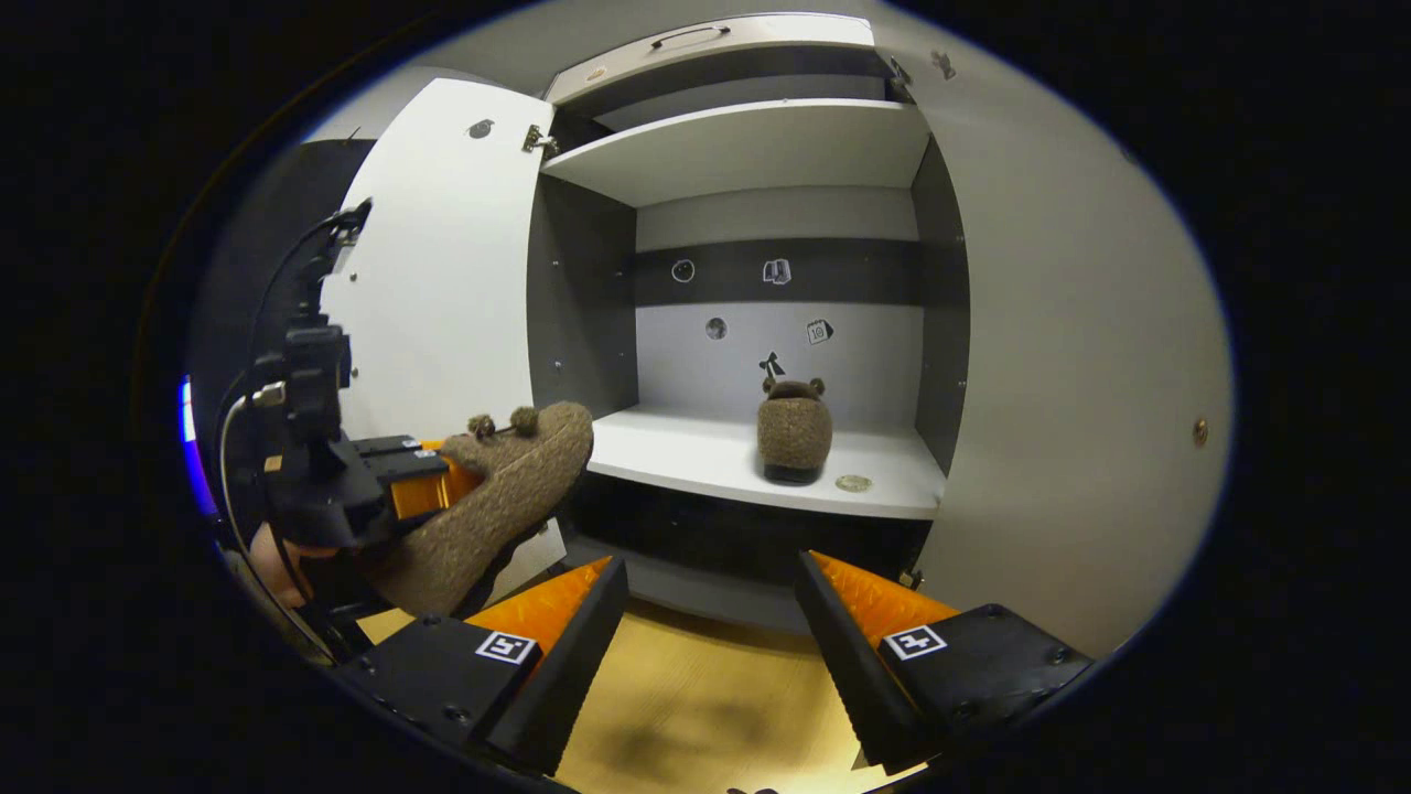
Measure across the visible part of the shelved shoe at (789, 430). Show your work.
Physical size ≈ 7.1 cm
Edges: (756, 430), (832, 432)
Size in the image = √((832 − 756)² + (432 − 430)²) = 76 px
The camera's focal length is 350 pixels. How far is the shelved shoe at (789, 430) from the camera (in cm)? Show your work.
Depth = focal length × physical size / size in the image = 350 × 7.1 / 76 = 32.7 cm
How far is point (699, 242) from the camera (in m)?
0.551
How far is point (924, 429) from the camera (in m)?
0.417
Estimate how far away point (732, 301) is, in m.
0.556
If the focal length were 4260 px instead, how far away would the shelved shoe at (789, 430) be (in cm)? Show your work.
Depth = focal length × physical size / size in the image = 4260 × 7.1 / 76 = 398.0 cm
